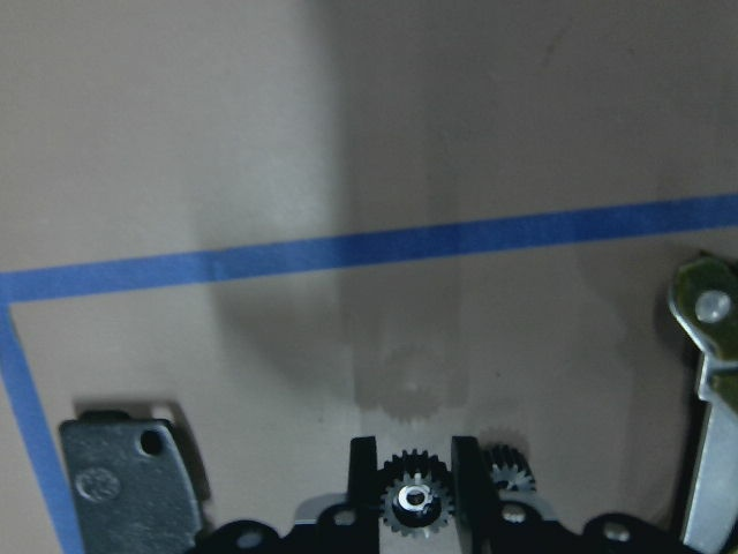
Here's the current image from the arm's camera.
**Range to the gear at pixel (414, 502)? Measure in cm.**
15.2

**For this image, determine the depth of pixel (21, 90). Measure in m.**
0.146

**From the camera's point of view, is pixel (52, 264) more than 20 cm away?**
no

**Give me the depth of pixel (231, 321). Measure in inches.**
6.6

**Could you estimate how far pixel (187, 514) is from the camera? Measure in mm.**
177

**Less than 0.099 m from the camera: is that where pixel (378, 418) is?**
no

